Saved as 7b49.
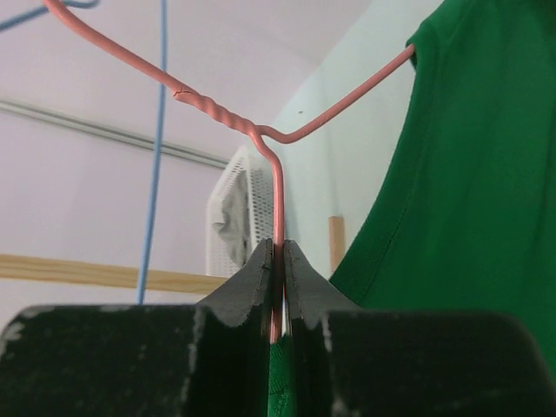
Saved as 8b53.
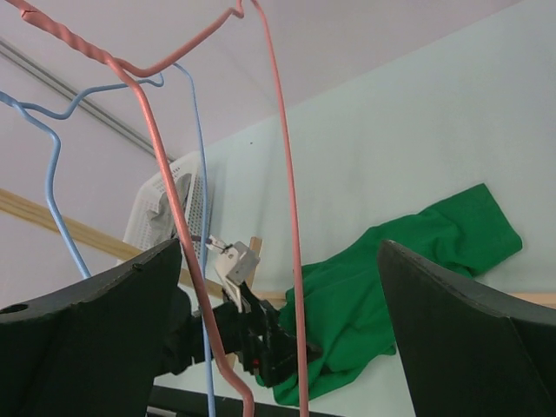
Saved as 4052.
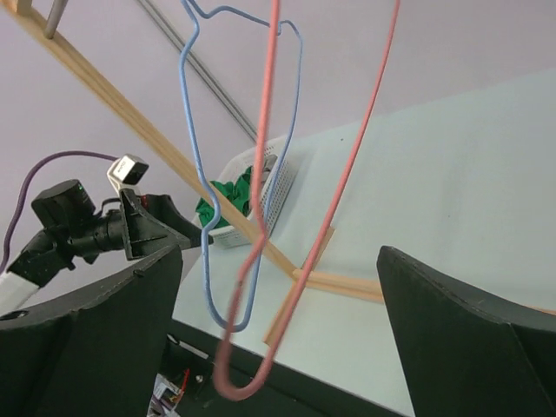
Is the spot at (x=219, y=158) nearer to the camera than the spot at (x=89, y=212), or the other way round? The spot at (x=89, y=212)
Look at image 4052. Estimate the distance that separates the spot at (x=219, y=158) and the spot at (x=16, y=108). 57.3cm
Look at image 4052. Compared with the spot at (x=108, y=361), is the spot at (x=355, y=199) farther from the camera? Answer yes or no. Yes
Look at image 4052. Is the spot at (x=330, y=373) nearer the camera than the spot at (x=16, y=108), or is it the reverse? The spot at (x=330, y=373)
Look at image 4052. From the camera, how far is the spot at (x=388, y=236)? 62.5cm
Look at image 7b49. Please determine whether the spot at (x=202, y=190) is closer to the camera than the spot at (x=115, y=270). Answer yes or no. No
